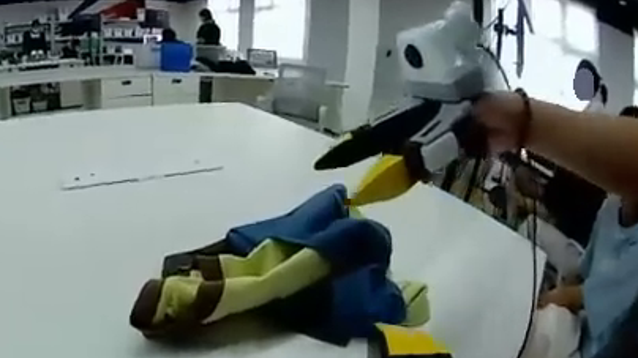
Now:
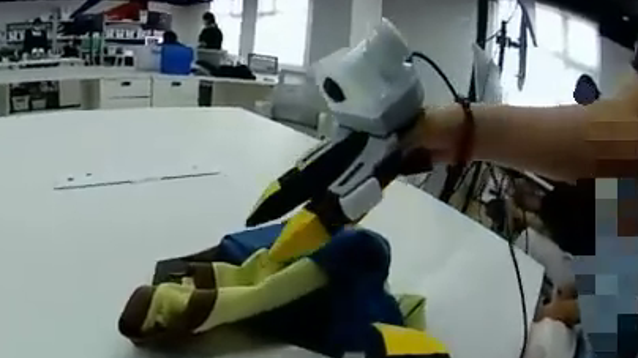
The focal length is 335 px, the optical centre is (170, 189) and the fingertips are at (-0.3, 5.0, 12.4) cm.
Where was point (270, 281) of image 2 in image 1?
[275, 271]
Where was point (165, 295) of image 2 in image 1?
[173, 288]
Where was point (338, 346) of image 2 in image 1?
[344, 332]
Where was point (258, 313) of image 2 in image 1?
[264, 302]
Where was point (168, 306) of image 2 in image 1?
[177, 299]
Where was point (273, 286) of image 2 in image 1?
[279, 276]
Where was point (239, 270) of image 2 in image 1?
[245, 261]
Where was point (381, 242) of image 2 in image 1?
[382, 231]
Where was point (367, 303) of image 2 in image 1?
[370, 291]
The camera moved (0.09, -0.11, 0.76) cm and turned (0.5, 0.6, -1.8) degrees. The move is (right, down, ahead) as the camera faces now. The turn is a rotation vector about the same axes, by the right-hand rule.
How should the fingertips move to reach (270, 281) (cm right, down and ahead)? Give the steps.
Match in image 1: (275, 271)
Lens distortion: small
Corrected for the turn = (275, 271) rotated by (-0.5, -0.6, 1.8) degrees = (269, 277)
Disparity in y = 277 - 281 = -4 px, too small to triangulate
Estimated depth ≈ 24.6 cm
Right of the camera ≈ 7.9 cm
Down from the camera ≈ 7.2 cm
Offset = (right, down, depth) - fingertips = (7.9, 7.2, 24.6) - (-0.3, 5.0, 12.4) = (8.2, 2.2, 12.2) cm
Would closing now pinch that exact spot? no
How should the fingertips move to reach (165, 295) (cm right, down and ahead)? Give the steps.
Match in image 1: (173, 288)
Lens distortion: small
Corrected for the turn = (173, 288) rotated by (-0.5, -0.6, 1.8) degrees = (166, 291)
Disparity in y = 291 - 295 = -4 px, too small to triangulate
Estimated depth ≈ 23.7 cm
Right of the camera ≈ -0.4 cm
Down from the camera ≈ 7.8 cm
Offset = (right, down, depth) - fingertips = (-0.4, 7.8, 23.7) - (-0.3, 5.0, 12.4) = (-0.1, 2.8, 11.3) cm
Would closing now pinch that exact spot? no
